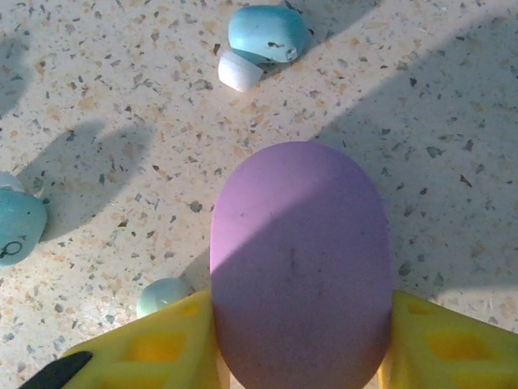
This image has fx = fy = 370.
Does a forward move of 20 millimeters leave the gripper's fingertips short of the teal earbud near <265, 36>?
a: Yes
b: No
a
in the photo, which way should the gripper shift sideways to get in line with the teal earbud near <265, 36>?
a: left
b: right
a
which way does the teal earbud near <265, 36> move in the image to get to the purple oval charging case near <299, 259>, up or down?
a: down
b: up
a
